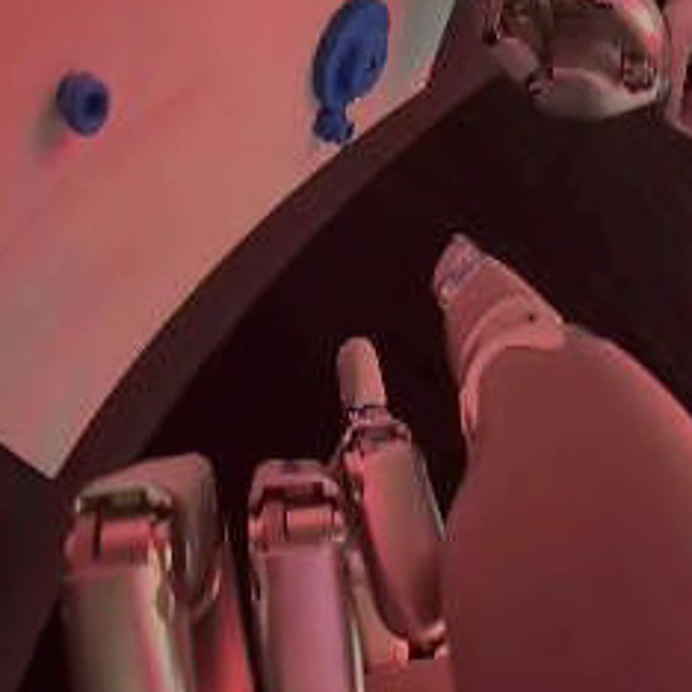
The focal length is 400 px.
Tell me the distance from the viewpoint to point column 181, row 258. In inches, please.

~8.6 in

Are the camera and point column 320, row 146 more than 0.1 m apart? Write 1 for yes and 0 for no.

1

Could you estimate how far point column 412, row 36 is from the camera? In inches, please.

~11.3 in

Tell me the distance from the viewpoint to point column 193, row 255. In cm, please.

~22.8 cm

